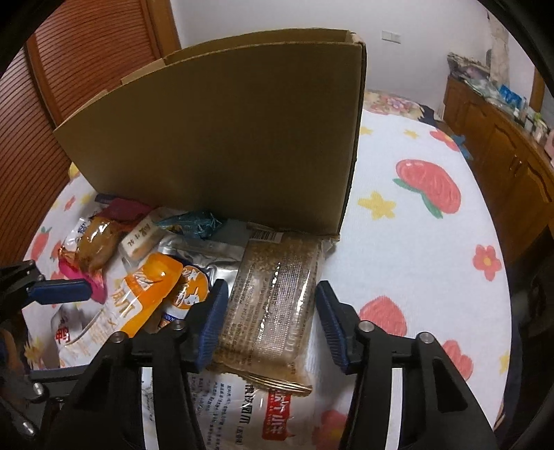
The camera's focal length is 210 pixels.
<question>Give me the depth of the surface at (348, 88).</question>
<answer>6 cm</answer>
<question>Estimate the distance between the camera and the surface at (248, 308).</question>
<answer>10 cm</answer>
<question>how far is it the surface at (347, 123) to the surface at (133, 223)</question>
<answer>18 cm</answer>
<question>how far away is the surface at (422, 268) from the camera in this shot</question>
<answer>12 cm</answer>
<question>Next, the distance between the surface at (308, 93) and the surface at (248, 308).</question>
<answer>10 cm</answer>
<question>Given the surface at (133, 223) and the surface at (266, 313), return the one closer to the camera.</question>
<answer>the surface at (266, 313)</answer>
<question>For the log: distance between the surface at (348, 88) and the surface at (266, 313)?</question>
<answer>10 cm</answer>
